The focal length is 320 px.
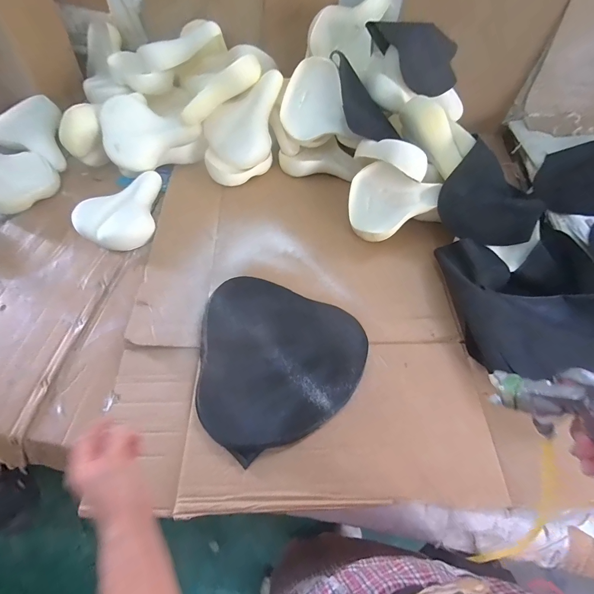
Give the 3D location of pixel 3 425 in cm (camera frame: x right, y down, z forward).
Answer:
(-53.1, 23.2, 57.5)

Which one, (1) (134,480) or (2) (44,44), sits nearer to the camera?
(1) (134,480)

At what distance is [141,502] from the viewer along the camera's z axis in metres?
0.349

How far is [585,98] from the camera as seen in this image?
91.1 centimetres

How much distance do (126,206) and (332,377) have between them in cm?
61.9

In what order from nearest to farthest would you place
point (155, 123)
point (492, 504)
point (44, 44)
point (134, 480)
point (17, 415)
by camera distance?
point (134, 480)
point (492, 504)
point (17, 415)
point (155, 123)
point (44, 44)

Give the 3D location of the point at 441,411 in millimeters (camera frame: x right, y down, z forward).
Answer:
(272, 216, 600)

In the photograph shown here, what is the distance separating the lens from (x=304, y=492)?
52.2cm

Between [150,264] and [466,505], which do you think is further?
[150,264]

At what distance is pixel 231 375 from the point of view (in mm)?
590

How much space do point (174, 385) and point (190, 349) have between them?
0.248 feet

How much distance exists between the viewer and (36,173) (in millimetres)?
824

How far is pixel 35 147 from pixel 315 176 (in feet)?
2.614

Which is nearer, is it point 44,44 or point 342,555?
point 342,555

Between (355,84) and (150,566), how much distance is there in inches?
38.38

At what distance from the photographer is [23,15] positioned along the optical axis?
89.2 cm

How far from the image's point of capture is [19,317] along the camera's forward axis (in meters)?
0.673

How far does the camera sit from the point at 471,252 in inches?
28.10

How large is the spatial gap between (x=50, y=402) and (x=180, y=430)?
264mm

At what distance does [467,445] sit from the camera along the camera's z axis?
56.9cm

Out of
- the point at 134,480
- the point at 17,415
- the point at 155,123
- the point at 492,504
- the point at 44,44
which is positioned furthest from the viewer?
the point at 44,44

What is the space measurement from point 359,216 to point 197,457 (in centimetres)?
61.9

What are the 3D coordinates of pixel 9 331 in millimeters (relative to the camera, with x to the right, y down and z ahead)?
(-592, 71, 654)
